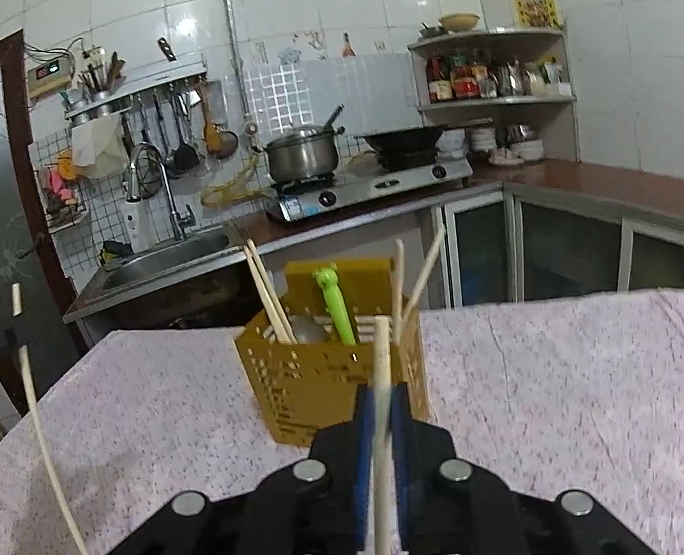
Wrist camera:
<question>Estimate the camera's range to the pink flowered cloth at (602, 415).</question>
<answer>11.9 inches.</answer>
<question>Estimate the camera's range to the surface at (212, 236).</question>
<answer>51.9 inches.</answer>
<question>Estimate the camera's range to the green-handled utensil at (337, 303).</question>
<answer>13.8 inches.</answer>
<question>Estimate the camera's range to the yellow perforated utensil holder at (327, 377).</question>
<answer>12.4 inches.</answer>
<question>Estimate the camera's range to the surface at (266, 249).</question>
<answer>42.8 inches.</answer>
